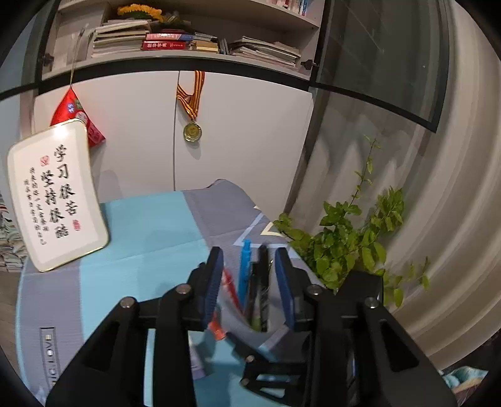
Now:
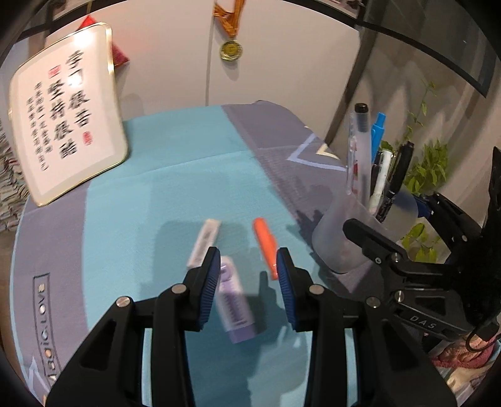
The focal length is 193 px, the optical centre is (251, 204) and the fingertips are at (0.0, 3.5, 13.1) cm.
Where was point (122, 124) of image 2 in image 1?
[103, 216]
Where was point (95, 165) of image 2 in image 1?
[84, 247]
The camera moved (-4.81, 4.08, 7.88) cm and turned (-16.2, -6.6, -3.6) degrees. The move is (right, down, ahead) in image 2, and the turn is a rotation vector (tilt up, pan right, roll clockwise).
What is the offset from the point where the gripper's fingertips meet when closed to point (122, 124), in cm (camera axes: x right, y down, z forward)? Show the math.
Same point in image 1: (103, 216)
Lens distortion: too large to triangulate
Depth ≈ 21.4 cm
Right of the camera ≈ -18.7 cm
Down from the camera ≈ -11.6 cm
From the fingertips = (right, down, depth) - fingertips = (-18.7, -11.6, 21.4) - (0.0, 3.5, 13.1) = (-18.7, -15.1, 8.3) cm
Would the fingertips close on that exact spot? no
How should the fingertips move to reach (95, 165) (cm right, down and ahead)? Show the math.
Same point in image 1: (84, 247)
Lens distortion: too large to triangulate
Depth ≈ 20.4 cm
Right of the camera ≈ -22.4 cm
Down from the camera ≈ -5.5 cm
From the fingertips = (right, down, depth) - fingertips = (-22.4, -5.5, 20.4) - (0.0, 3.5, 13.1) = (-22.4, -9.0, 7.3) cm
Would the fingertips close on that exact spot? no
